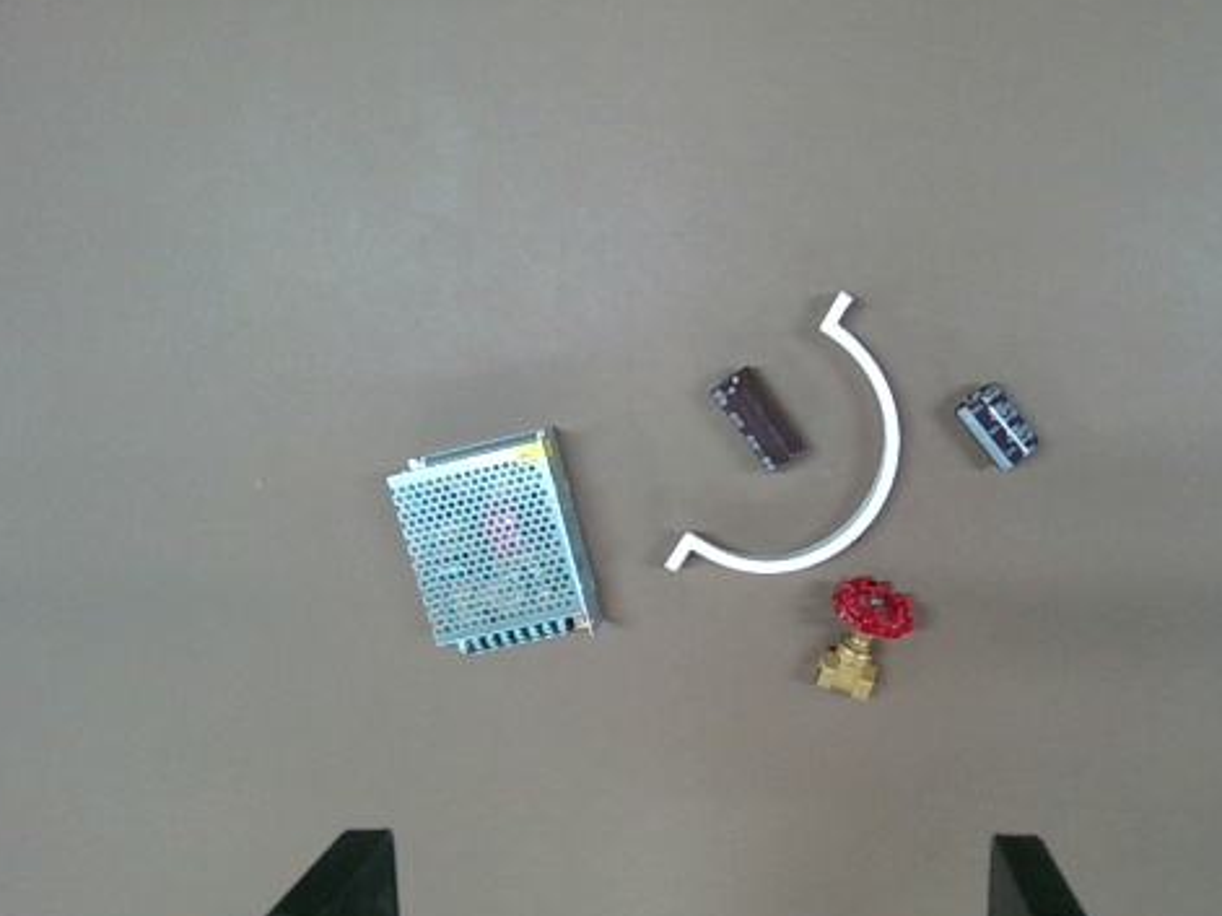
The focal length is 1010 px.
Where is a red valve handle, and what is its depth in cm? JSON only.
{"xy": [883, 613], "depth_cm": 60.9}
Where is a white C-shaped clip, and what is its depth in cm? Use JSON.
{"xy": [766, 564], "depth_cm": 61.8}
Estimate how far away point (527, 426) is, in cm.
63.3
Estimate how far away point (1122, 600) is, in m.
0.64
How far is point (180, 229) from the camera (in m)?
0.62
